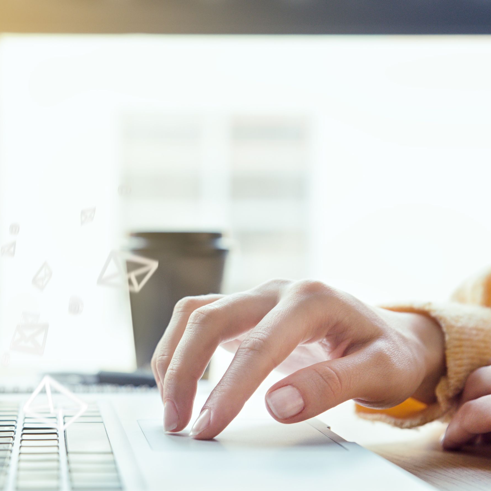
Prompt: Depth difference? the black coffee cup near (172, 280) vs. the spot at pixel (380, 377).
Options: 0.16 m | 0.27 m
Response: 0.16 m

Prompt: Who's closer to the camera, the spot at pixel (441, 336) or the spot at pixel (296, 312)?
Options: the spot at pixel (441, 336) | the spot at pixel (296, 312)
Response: the spot at pixel (296, 312)

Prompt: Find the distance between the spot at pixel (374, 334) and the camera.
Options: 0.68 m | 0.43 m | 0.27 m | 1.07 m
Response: 0.43 m

